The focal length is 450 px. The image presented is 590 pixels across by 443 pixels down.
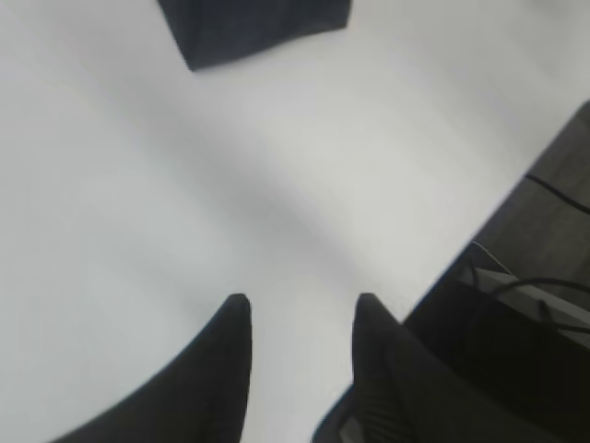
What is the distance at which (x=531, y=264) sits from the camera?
1104mm

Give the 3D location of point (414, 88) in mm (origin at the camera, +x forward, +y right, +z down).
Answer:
(348, 91, -90)

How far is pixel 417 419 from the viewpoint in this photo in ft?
0.223

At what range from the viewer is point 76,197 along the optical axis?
0.308 meters

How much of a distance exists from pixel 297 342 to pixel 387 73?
21.0 centimetres

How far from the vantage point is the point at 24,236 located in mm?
302

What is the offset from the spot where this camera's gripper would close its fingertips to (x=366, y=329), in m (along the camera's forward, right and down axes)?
(-0.017, 0.013, -0.008)

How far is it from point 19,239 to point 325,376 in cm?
22.4

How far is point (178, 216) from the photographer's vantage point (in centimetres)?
31.5

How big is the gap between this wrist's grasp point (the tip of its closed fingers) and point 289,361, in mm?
207

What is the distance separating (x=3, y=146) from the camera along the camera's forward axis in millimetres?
306

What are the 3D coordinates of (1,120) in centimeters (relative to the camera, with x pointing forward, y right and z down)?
(30.7, -19.7, -5.8)

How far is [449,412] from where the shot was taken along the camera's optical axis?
0.228 feet

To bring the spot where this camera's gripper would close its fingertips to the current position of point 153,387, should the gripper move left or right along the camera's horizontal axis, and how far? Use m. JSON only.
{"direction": "left", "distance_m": 0.027}

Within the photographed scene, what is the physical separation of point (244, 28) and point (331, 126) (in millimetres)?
93

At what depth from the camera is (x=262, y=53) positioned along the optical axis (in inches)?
13.21

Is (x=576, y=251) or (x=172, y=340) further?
(x=576, y=251)

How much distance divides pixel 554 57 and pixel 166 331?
363 mm

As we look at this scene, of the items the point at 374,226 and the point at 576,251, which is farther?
the point at 576,251

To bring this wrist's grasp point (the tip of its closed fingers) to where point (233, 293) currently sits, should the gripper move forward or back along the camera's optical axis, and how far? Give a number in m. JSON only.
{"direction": "forward", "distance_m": 0.194}

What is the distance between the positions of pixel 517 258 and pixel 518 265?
0.051 feet

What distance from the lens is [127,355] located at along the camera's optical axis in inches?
11.87

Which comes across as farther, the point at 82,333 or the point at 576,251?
the point at 576,251

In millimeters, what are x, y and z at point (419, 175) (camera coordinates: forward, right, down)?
(341, 94, -23)

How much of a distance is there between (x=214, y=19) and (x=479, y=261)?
883 mm
